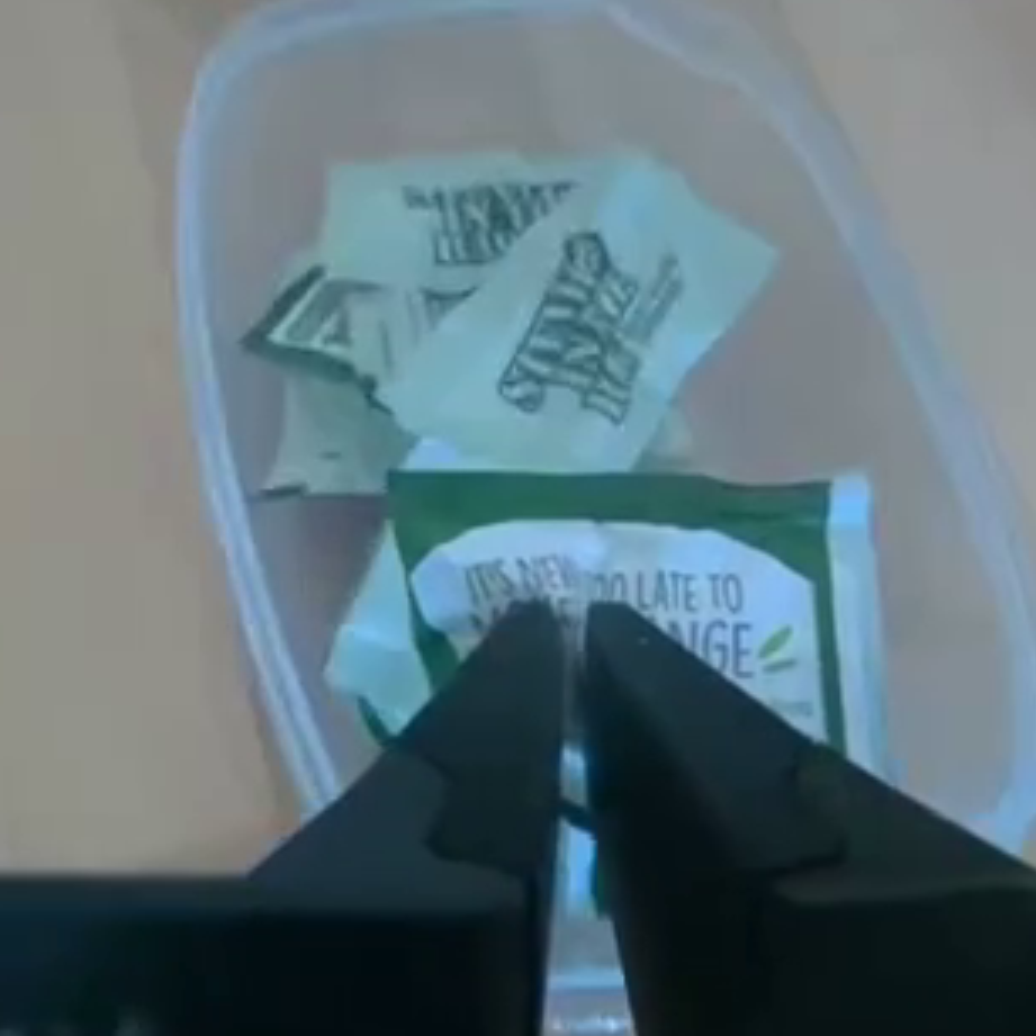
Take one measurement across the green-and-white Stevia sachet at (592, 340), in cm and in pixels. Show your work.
True span ≈ 3.3 cm
Opposite edges: (502, 259), (668, 408)
Span in pixels = √((668 - 502)² + (408 - 259)²) = 223 px
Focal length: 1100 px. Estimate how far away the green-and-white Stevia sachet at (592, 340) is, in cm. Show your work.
Depth = focal length · true span / span in pixels = 1100 · 3.3 / 223 = 16.3 cm
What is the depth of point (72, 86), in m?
0.212
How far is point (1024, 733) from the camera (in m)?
0.182
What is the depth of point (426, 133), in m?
0.209
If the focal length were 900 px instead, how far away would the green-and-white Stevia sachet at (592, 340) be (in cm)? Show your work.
Depth = focal length · true span / span in pixels = 900 · 3.3 / 223 = 13.3 cm
